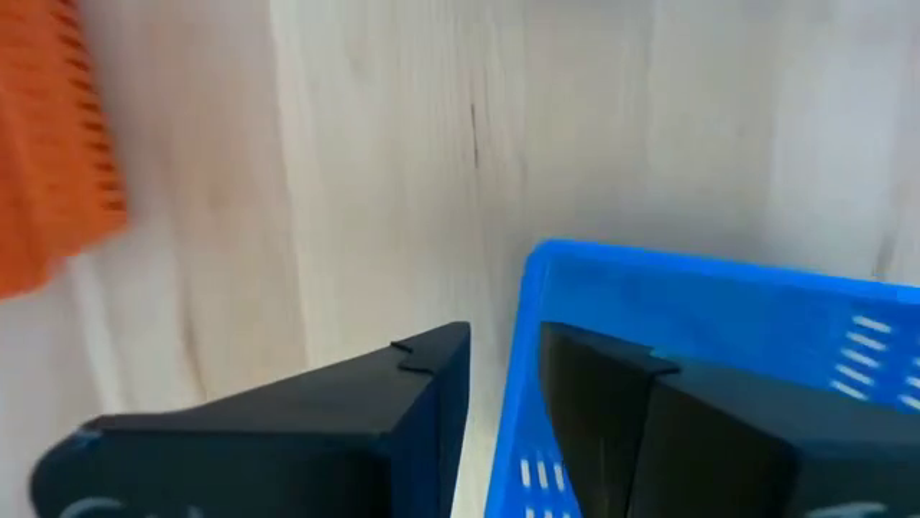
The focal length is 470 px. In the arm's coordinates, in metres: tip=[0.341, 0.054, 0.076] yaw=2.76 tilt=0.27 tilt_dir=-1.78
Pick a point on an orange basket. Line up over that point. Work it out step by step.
Orange basket: at (62, 193)
Going straight down, the gripper lands at: (498, 291)
Offset right in the image ≈ -0.135 m
Offset up in the image ≈ 0.039 m
Image right, in the arm's axes = (cos(yaw), sin(yaw)) = (cos(2.76), sin(2.76)) = (-0.928, 0.372)
Image up, in the arm's axes = (-sin(yaw), cos(yaw)) = (-0.372, -0.928)
Move = offset right * image right + offset up * image up = -0.135 * (-0.928, 0.372) + 0.039 * (-0.372, -0.928) = (0.111, -0.086) m
Target = tip + move = (0.341, 0.054) + (0.111, -0.086) = (0.452, -0.032) m
Distance to move = sqrt(0.111^2 + (-0.086)^2) = 0.140 m
Lined up before the move (within 0.02 m)? 0.140 >= 0.02, so no
